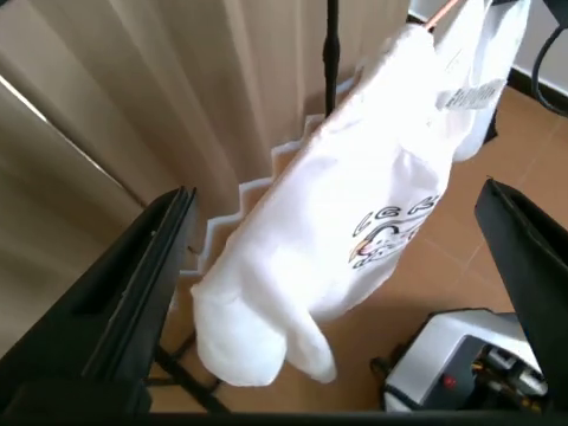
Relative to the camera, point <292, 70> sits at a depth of 4 feet.
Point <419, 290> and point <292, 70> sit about 3 feet from each other.
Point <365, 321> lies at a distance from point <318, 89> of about 3 feet.
